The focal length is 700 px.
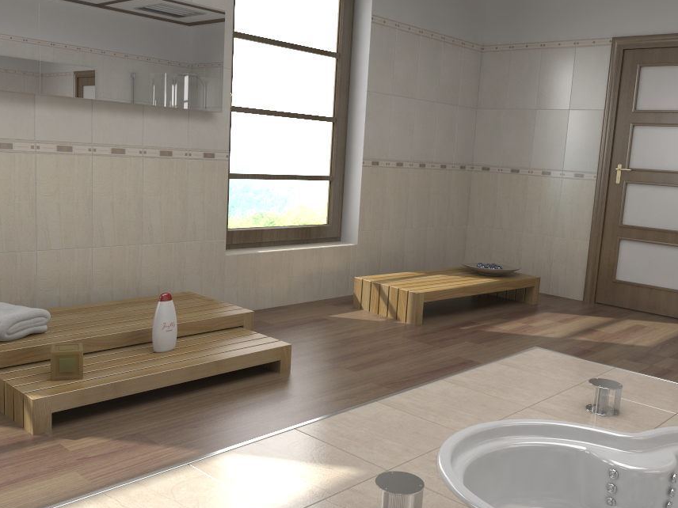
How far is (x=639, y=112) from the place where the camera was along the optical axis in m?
5.40

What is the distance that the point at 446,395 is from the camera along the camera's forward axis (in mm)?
3310

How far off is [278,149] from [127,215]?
1.35m

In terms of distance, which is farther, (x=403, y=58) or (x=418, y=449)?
(x=403, y=58)

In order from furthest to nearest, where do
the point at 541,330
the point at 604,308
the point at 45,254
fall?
the point at 604,308 > the point at 541,330 > the point at 45,254

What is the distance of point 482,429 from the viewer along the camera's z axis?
288cm

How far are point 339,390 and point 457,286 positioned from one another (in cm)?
191

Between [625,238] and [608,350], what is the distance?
62.4 inches

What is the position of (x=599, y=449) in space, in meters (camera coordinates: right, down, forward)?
(1.09, 0.82, 2.89)

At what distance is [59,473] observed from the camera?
2.35 meters

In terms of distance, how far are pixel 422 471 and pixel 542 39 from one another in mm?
4536

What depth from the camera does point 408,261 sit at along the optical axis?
236 inches

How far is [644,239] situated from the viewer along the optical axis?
5.43m

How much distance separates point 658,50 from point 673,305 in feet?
6.41

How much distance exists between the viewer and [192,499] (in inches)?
87.4

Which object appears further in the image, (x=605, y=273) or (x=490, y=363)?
(x=605, y=273)

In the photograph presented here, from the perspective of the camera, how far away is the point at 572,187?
5813mm

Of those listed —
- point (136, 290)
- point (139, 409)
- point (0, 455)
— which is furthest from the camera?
point (136, 290)

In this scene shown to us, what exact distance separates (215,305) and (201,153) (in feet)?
3.28

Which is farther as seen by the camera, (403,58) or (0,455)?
(403,58)

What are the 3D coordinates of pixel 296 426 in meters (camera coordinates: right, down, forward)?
(-0.17, 0.70, 2.83)

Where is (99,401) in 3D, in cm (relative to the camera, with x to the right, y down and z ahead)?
(-95, 59, 282)

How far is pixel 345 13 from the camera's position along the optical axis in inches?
208
